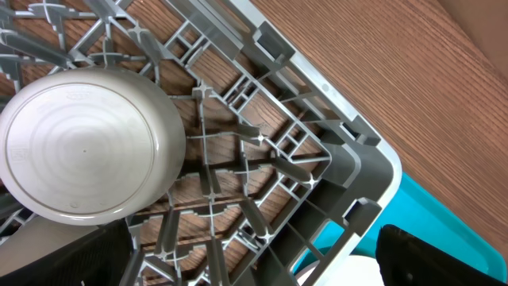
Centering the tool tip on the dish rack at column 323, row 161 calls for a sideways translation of 7.7 centimetres to the right.
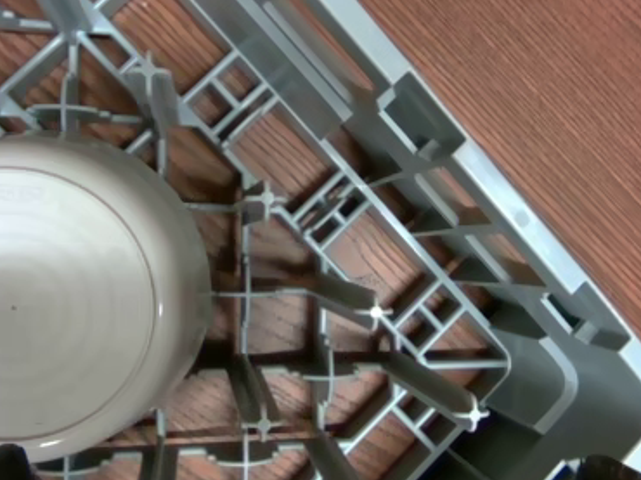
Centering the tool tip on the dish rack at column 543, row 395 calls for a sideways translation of 10.9 centimetres to the right.
